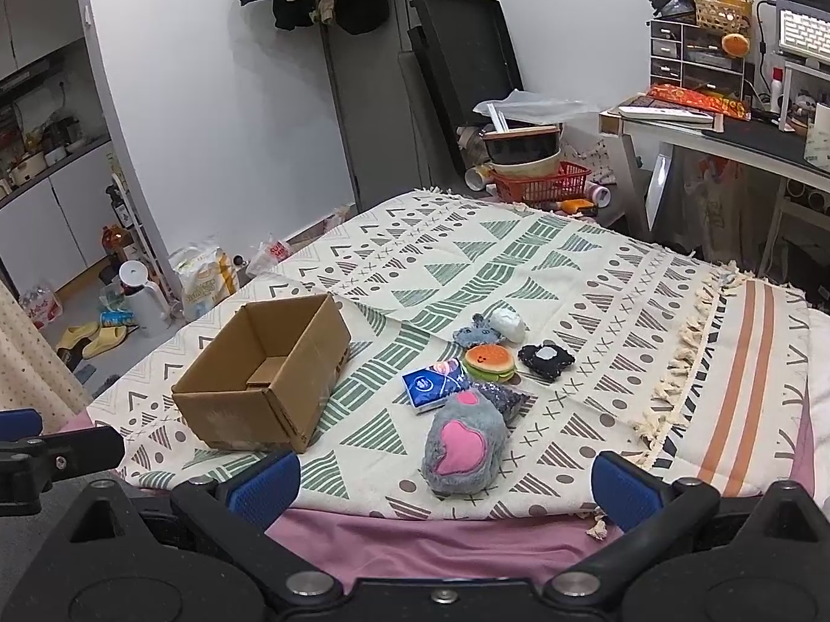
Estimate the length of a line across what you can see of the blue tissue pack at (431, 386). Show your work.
Actual span ≈ 7.0 cm
Edges: (409, 395), (466, 374)
Apparent span = √((466 - 409)² + (395 - 374)²) = 61 px
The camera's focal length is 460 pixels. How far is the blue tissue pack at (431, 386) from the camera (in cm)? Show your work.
Distance = focal length · actual span / apparent span = 460 · 7.0 / 61 = 52.8 cm
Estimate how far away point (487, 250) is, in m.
0.784
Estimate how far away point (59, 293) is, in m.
1.952
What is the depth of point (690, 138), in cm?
60.2
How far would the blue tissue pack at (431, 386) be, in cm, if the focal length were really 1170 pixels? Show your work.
Distance = focal length · actual span / apparent span = 1170 · 7.0 / 61 = 134.3 cm
